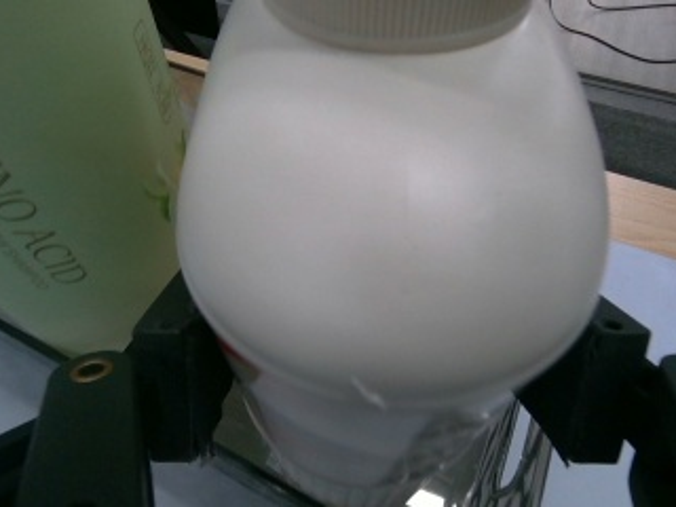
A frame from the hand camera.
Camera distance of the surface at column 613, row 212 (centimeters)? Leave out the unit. 30.5
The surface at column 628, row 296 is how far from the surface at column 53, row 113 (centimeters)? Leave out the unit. 26.9
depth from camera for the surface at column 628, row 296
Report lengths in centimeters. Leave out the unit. 24.7
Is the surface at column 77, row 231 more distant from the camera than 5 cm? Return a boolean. True
